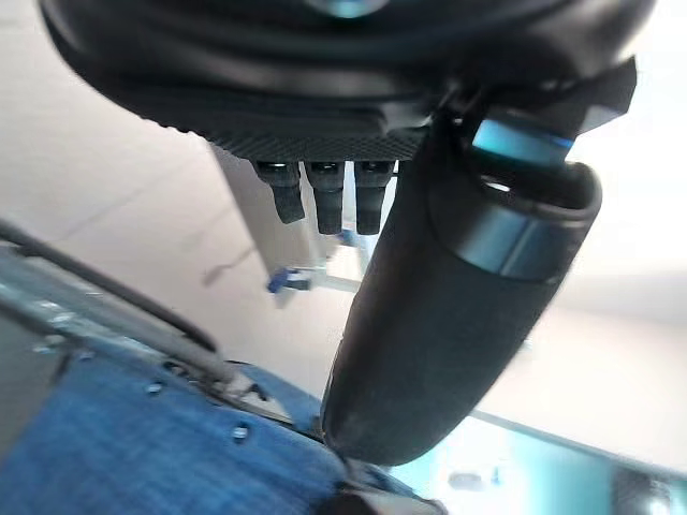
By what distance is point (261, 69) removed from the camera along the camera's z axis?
4.3 cm

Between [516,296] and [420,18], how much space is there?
4.1 centimetres

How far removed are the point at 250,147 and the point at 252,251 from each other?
98.7 cm

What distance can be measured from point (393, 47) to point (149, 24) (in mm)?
30

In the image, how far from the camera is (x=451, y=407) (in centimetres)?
6.4

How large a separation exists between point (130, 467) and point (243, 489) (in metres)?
0.11

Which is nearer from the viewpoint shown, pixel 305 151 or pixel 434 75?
pixel 434 75

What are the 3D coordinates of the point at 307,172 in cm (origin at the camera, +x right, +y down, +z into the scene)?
(-2.3, -4.1, 13.6)

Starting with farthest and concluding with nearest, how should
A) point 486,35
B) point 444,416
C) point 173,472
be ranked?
1. point 173,472
2. point 444,416
3. point 486,35

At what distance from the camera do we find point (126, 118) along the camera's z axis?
65.4cm

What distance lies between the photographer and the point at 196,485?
0.24 m

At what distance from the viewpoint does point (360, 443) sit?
0.245ft

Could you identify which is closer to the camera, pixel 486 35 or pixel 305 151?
pixel 486 35

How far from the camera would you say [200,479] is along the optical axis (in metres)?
0.24

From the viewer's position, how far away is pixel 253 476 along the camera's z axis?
238mm

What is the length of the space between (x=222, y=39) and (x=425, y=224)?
0.04 metres

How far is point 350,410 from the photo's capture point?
6.9 cm

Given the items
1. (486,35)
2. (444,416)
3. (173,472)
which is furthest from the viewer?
(173,472)

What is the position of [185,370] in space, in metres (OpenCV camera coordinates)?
(-0.180, 0.104, 0.330)

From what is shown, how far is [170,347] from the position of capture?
34.5 cm

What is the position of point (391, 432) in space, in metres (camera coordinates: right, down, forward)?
(0.006, 0.036, 0.071)

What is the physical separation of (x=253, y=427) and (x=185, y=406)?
0.08 meters
